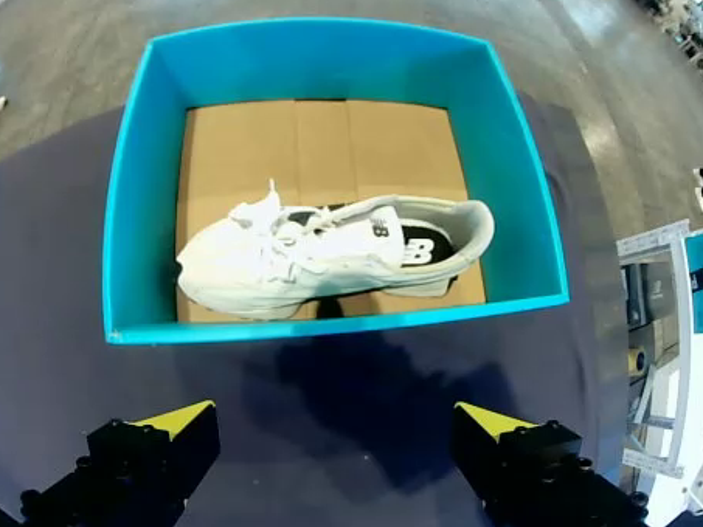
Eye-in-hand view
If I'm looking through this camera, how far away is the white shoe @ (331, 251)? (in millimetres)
249
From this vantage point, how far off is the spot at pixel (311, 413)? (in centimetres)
31.8
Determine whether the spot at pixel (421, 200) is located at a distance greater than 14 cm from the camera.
Yes.
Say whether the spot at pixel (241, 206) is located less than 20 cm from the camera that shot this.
No.
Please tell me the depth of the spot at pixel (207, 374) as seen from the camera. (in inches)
12.2
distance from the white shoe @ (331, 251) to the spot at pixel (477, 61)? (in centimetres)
28.8
